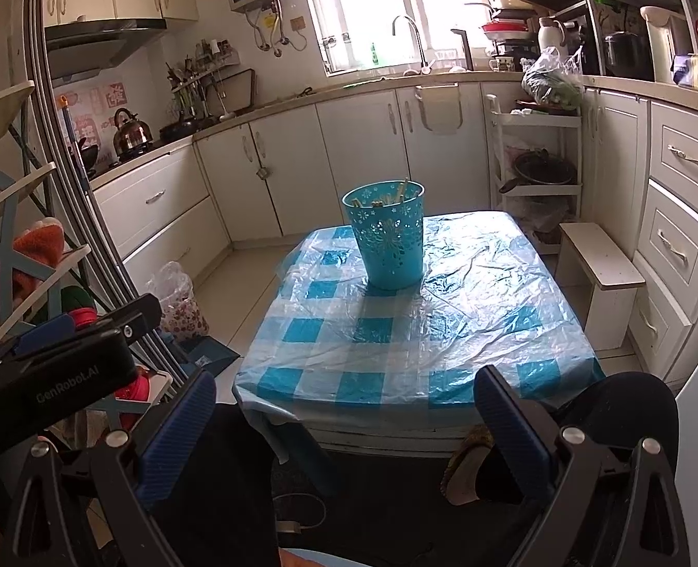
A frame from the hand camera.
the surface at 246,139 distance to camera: 1428 millimeters
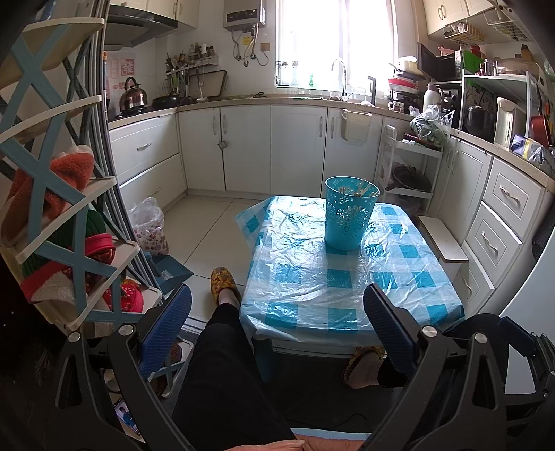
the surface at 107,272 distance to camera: 306 millimeters
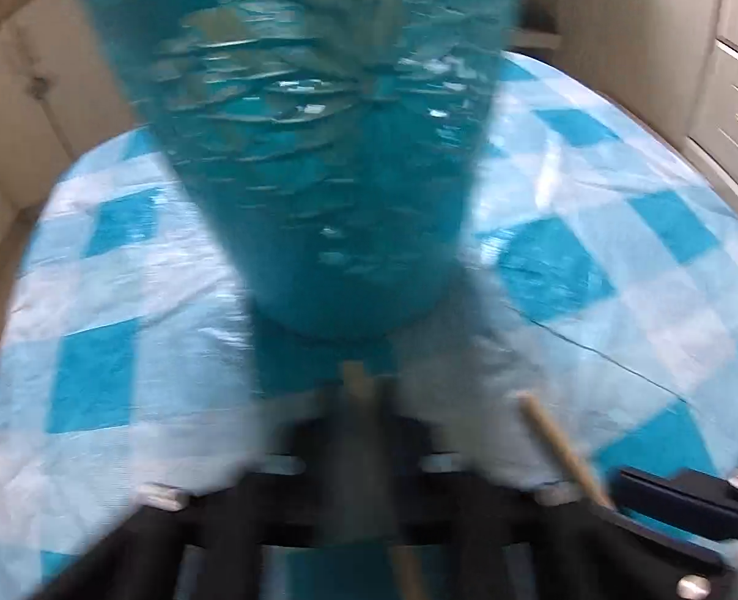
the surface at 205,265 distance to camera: 165 millimeters
